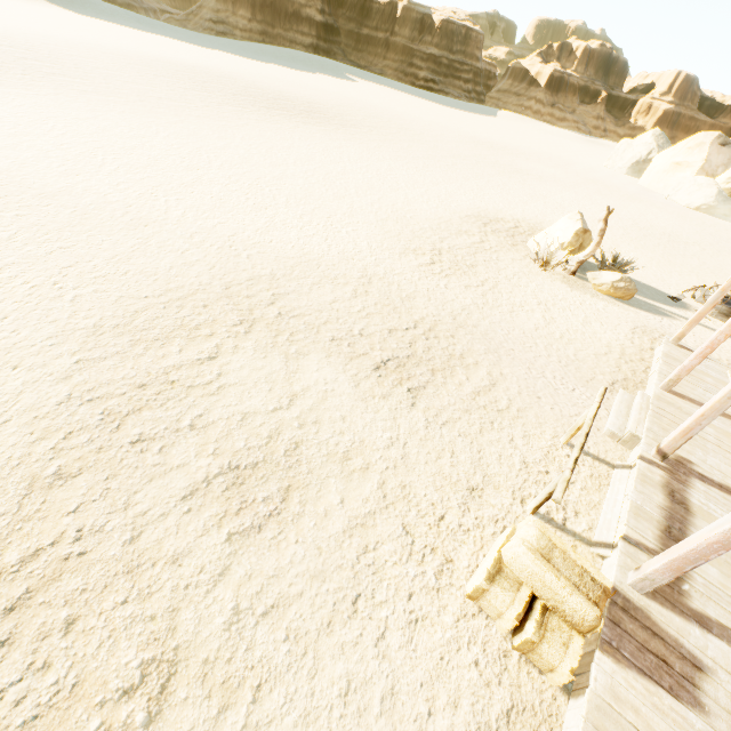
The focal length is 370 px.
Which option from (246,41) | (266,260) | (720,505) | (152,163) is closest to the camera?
(720,505)

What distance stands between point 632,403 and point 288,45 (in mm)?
93987

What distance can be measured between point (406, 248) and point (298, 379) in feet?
23.2

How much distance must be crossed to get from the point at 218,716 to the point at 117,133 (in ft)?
60.0

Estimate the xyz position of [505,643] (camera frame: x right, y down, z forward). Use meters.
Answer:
(1.49, 2.96, 3.89)

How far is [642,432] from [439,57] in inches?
3800

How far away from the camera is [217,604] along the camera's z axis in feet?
11.9

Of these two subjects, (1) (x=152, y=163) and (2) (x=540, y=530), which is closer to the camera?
(2) (x=540, y=530)

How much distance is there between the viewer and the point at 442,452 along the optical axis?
18.6 ft

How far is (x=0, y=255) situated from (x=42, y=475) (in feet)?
18.1

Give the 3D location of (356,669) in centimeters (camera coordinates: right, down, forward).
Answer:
(-8, 289, 346)

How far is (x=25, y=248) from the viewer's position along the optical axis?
24.1 ft

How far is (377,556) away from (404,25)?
10360 cm

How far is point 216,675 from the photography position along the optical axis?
10.6 feet

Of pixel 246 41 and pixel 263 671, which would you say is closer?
pixel 263 671

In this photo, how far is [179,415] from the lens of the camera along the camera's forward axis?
17.0ft

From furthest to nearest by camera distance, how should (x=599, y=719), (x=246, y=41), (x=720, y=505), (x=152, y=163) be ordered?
(x=246, y=41) > (x=152, y=163) > (x=720, y=505) > (x=599, y=719)

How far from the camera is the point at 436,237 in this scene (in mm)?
12945

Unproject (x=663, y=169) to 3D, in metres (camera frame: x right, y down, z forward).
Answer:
(29.26, -19.26, 35.94)

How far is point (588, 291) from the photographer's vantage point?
39.6 ft

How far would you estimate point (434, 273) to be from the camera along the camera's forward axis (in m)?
10.6

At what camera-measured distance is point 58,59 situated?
884 inches

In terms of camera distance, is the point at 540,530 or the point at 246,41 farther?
the point at 246,41
